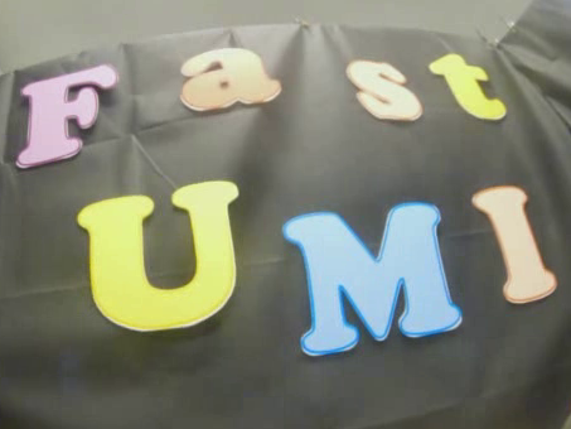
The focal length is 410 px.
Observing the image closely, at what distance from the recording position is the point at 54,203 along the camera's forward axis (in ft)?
2.730

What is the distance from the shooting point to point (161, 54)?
1.157 m

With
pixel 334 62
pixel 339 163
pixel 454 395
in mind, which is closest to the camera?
pixel 454 395

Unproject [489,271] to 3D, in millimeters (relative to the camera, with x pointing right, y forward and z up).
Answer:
(497, 871, -120)

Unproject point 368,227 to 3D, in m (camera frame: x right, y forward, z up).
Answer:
(0.185, 0.882, -0.027)

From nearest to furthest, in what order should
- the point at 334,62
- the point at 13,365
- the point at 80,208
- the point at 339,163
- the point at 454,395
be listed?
the point at 13,365, the point at 454,395, the point at 80,208, the point at 339,163, the point at 334,62

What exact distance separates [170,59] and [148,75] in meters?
0.101

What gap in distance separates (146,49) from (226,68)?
0.299m

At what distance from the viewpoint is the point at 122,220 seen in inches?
32.37

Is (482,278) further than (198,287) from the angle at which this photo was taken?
Yes

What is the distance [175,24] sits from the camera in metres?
2.359

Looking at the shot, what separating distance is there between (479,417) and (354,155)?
730 mm

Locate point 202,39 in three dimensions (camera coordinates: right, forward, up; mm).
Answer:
(-222, 1212, 666)

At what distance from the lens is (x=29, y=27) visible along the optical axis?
6.928 feet

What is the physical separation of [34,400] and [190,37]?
1283 millimetres

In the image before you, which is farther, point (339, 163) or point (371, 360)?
point (339, 163)

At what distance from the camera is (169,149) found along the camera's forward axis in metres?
0.944

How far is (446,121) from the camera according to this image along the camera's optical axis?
1.086 metres

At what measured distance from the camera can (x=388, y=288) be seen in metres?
0.820

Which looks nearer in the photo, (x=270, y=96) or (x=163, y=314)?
(x=163, y=314)

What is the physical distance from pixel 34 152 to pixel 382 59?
1.091 metres

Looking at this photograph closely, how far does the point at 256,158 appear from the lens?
947mm

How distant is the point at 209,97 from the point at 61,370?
85.2cm
